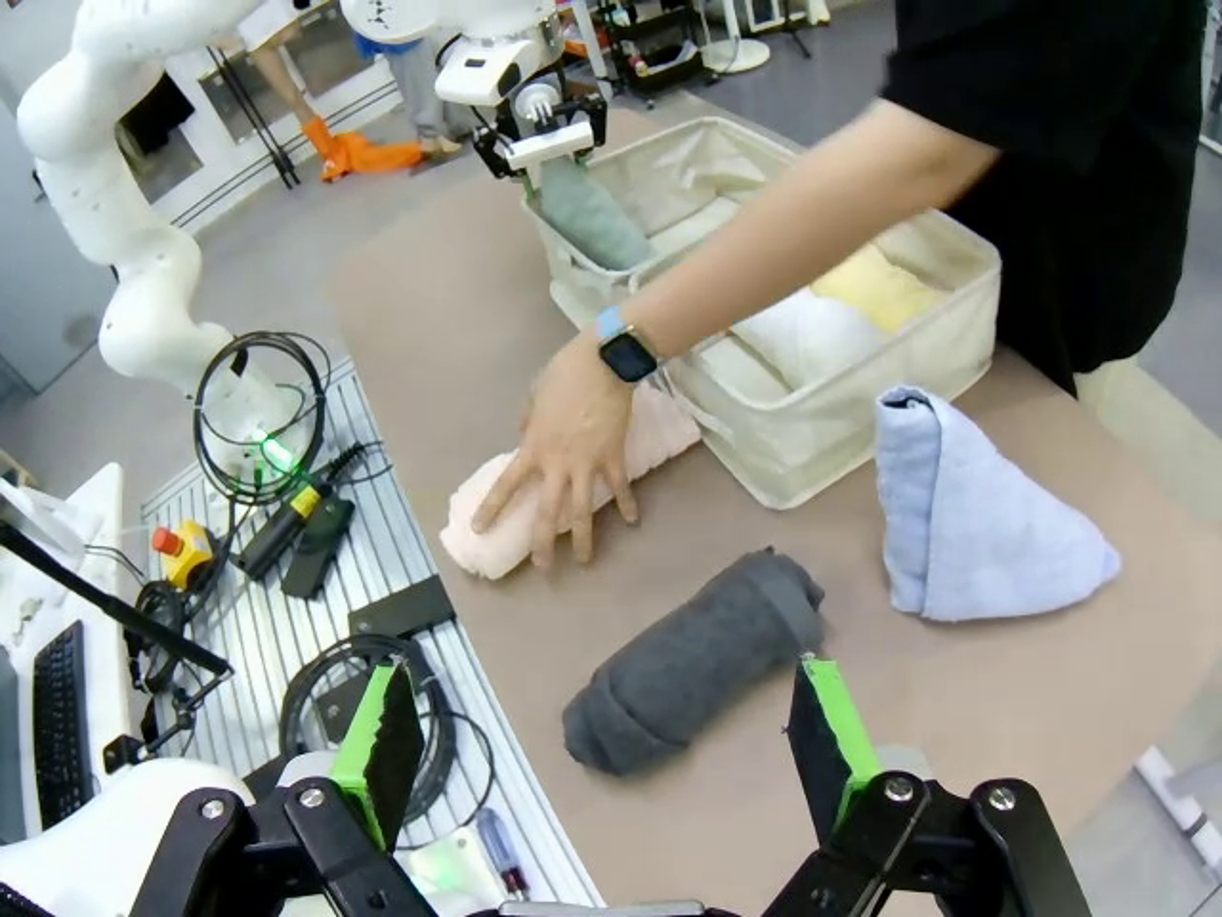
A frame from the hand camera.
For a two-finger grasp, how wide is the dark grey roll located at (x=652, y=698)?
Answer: I'd say 7.7 centimetres.
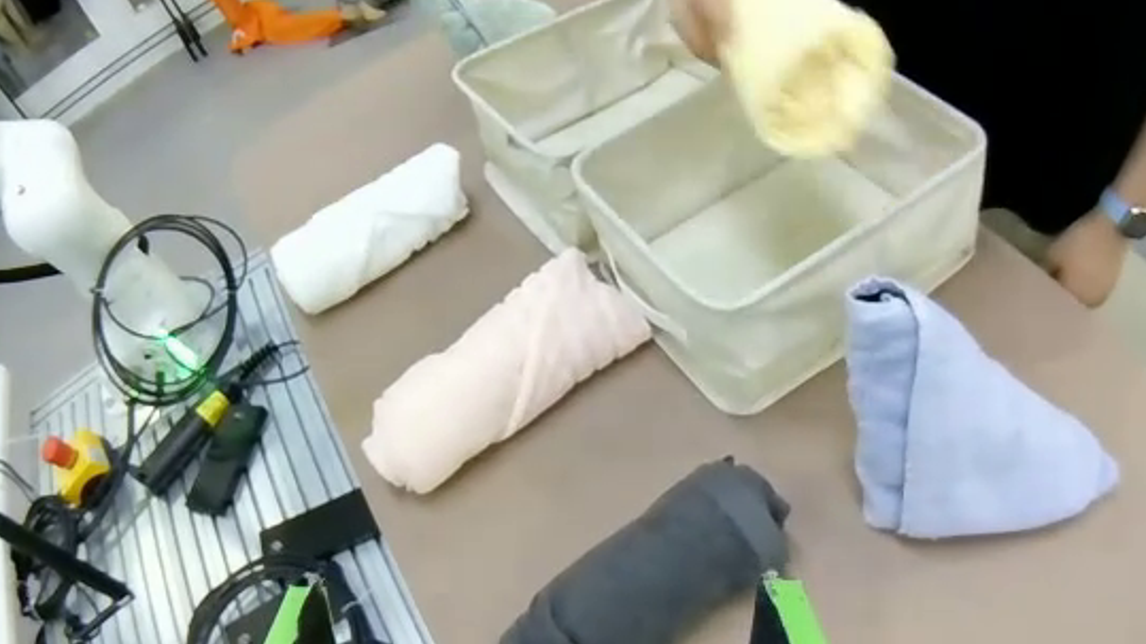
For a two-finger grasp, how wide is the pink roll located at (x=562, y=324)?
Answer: I'd say 8.8 centimetres.
